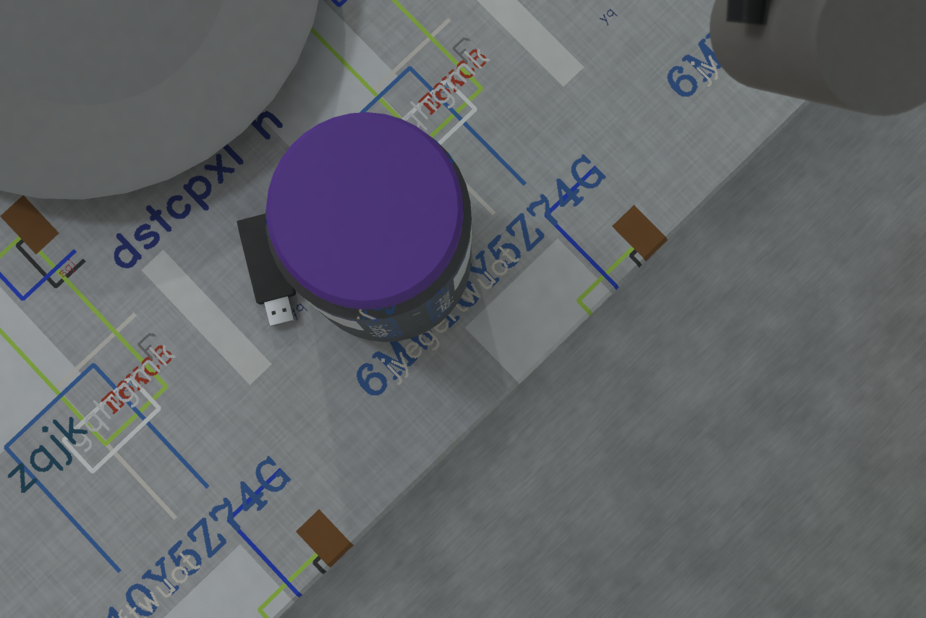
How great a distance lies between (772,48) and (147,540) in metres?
0.424

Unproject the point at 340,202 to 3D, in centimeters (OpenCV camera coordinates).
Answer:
(-4.6, -4.0, 47.3)

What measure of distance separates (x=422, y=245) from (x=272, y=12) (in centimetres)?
19.5

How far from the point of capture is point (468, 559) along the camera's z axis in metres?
1.521

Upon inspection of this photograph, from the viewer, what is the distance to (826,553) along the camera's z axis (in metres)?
1.519

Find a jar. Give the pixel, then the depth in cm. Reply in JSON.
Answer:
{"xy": [372, 225], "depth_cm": 47.2}

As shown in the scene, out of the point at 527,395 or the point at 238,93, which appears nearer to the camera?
the point at 238,93

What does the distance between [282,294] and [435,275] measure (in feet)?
0.482

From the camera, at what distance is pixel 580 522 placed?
5.003 ft

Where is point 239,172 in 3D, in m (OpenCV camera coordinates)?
(-0.109, -0.067, 0.612)

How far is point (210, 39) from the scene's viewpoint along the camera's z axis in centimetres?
61.4

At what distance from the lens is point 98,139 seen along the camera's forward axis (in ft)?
1.980

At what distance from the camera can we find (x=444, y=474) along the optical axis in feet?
5.025

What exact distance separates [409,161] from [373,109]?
0.486ft

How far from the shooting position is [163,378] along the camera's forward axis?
0.602 m

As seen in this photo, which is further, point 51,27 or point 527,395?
point 527,395

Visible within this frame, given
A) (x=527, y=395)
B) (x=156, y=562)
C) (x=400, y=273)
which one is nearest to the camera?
(x=400, y=273)

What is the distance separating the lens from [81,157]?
59.8 centimetres
